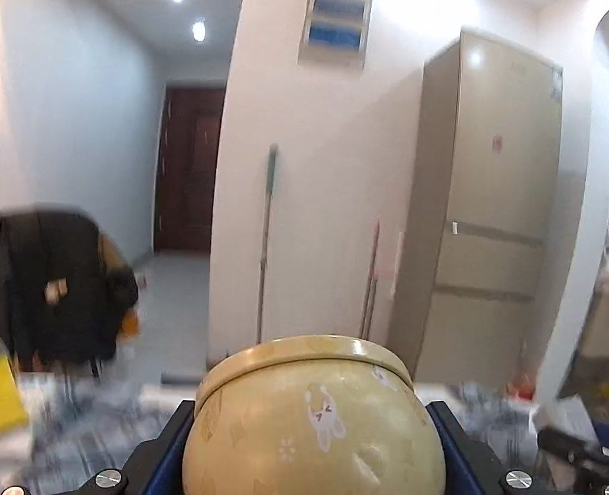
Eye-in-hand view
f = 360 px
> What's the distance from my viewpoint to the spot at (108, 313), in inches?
about 52.3 inches
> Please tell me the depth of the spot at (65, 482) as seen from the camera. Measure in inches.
about 9.0 inches
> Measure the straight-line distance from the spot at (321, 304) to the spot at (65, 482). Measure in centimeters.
about 160.2 centimeters
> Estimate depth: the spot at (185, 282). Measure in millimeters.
about 3363 millimeters
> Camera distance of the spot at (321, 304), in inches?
about 70.8 inches
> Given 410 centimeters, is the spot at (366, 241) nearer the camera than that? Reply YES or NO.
YES
